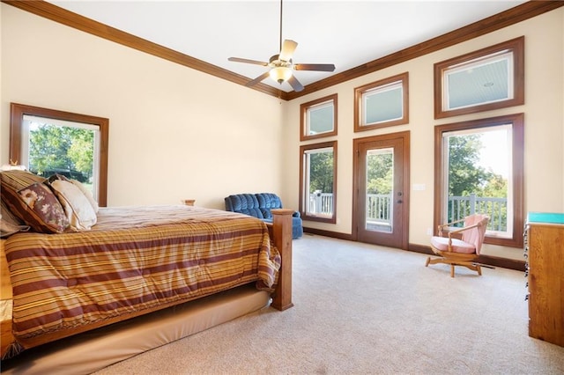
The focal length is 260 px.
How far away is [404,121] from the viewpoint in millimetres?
4527

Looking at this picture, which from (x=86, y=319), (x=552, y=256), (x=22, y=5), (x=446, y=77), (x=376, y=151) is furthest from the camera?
(x=376, y=151)

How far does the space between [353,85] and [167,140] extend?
12.4ft

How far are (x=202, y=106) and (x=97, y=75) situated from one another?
5.51 ft

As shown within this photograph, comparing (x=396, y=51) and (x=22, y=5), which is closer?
(x=22, y=5)

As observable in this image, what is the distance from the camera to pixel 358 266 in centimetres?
355

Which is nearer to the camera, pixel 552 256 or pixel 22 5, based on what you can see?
pixel 552 256

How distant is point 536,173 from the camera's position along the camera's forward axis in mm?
3291

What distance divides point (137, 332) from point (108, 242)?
2.02 feet

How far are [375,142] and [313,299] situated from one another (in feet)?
11.5

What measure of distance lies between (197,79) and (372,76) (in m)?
3.37

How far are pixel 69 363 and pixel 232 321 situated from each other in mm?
1012

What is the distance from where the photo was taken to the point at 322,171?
19.8ft

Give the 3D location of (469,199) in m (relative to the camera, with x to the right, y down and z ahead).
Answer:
(2.96, 0.19, 4.05)

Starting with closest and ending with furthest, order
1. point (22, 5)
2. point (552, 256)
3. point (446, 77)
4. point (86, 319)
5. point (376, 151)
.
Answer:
point (86, 319) < point (552, 256) < point (22, 5) < point (446, 77) < point (376, 151)

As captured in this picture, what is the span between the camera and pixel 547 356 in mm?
1643

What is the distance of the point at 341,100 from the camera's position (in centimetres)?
545

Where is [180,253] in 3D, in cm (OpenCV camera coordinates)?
(-70, 45, 175)

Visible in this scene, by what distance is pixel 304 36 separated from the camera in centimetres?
405

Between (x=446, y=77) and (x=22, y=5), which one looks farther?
(x=446, y=77)

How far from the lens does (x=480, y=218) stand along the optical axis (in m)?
3.26

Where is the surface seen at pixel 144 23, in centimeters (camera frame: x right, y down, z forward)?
(-202, -242, 377)

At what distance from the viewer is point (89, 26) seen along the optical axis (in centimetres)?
368
